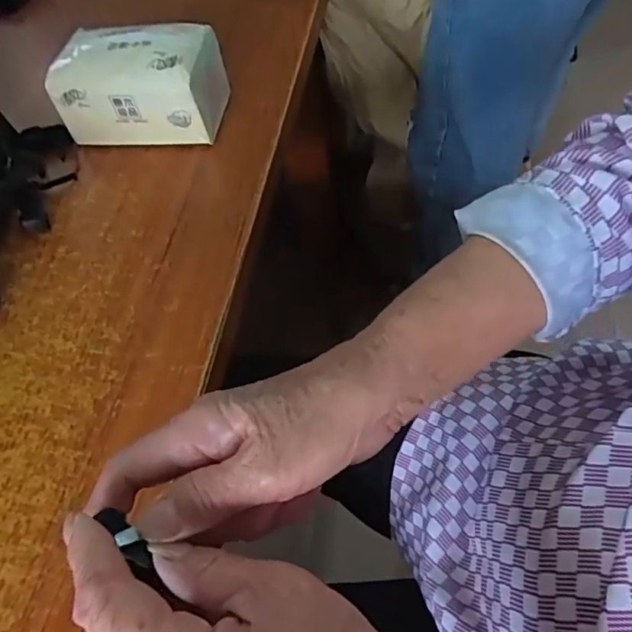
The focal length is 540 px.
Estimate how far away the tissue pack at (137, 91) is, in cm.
48.7
